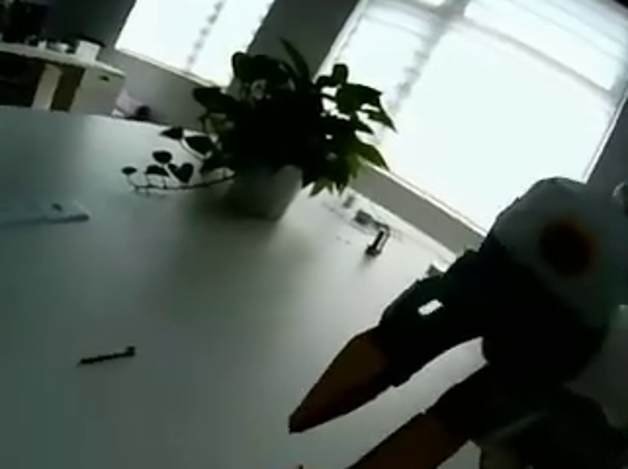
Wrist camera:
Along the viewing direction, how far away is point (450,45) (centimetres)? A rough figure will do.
approx. 229 centimetres
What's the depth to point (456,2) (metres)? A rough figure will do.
approx. 2.24 metres
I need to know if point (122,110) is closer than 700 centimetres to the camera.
yep
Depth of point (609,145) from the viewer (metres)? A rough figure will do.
approx. 1.88 metres
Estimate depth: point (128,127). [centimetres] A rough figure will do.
approx. 107 centimetres
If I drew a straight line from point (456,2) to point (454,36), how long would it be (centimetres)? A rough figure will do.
approx. 26 centimetres
